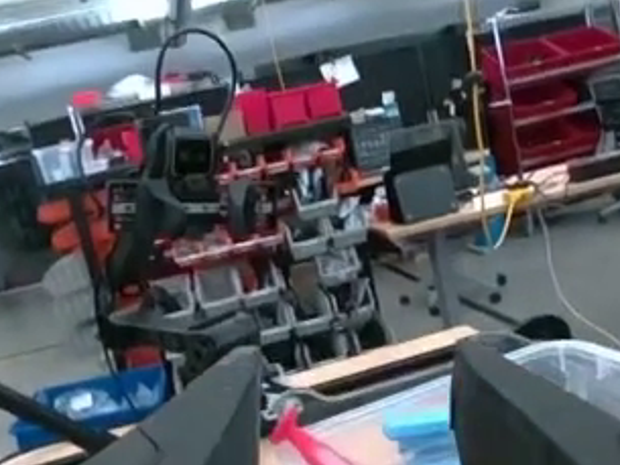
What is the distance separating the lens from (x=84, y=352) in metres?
2.78

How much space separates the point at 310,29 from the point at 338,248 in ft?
10.34

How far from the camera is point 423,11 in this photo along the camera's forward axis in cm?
517.2

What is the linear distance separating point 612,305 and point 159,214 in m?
3.14

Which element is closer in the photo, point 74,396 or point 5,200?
point 74,396

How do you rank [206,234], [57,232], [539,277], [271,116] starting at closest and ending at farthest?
[206,234]
[271,116]
[57,232]
[539,277]

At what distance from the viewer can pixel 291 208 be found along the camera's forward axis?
7.857 feet

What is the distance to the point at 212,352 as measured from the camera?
769mm

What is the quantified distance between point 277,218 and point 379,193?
461mm

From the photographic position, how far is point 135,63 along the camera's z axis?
5.20m

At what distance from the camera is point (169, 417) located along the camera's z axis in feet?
0.25

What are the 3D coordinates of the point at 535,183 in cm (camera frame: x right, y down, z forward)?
(86.5, -18.6, 257.1)

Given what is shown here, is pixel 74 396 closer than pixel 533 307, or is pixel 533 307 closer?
pixel 74 396

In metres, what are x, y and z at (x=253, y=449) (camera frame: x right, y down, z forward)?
(-0.008, 0.030, 0.090)

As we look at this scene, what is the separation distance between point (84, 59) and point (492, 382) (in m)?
5.53

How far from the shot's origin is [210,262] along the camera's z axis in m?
2.41

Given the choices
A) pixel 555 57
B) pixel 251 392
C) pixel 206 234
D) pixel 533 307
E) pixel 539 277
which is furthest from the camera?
pixel 555 57

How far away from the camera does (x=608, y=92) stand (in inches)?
188.13

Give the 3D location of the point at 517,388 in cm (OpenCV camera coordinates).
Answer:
(2.7, 2.1, 8.6)

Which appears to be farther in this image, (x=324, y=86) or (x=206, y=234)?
(x=324, y=86)

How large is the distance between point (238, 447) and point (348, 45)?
17.126ft

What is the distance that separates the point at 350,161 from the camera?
252.3 cm

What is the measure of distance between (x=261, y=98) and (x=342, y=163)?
0.38 m
